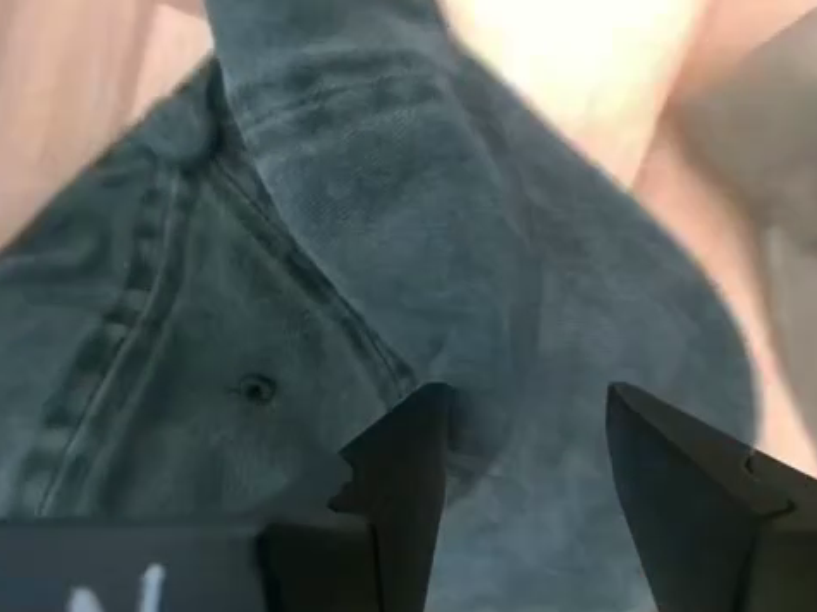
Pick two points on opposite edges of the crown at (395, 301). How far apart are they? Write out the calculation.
Physical span: about 19.7 cm
Edges: (25, 230), (748, 370)
Span in the image = sqrt((748 - 25)^2 + (370 - 230)^2) = 736 px
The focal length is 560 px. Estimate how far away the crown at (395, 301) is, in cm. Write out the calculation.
Distance = focal length * physical span / span in the image = 560 * 19.7 / 736 = 15.0 cm
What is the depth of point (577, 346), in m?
0.145
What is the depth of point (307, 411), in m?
0.150
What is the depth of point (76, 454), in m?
0.137
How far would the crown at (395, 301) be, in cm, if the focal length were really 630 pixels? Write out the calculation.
Distance = focal length * physical span / span in the image = 630 * 19.7 / 736 = 16.9 cm
